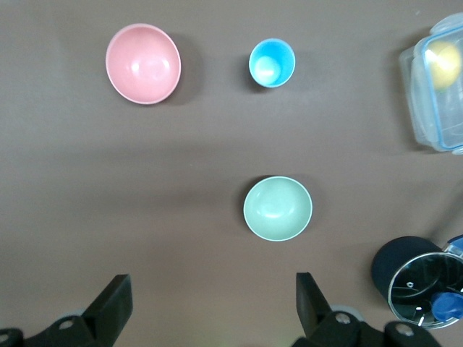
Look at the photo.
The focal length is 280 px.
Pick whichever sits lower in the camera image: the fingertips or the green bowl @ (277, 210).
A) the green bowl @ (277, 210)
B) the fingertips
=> B) the fingertips
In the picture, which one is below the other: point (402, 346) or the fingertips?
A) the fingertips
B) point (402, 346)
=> B) point (402, 346)
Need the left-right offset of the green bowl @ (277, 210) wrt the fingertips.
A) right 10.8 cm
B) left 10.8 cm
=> A) right 10.8 cm
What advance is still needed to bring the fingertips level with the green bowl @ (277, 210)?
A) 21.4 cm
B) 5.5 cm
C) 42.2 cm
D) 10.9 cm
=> C) 42.2 cm
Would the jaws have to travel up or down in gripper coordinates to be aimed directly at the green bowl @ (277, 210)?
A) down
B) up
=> A) down
